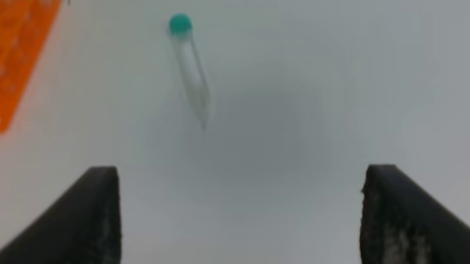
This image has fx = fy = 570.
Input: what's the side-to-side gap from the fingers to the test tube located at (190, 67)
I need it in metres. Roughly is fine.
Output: left: 0.02
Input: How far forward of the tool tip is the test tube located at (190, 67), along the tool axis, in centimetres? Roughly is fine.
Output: 38
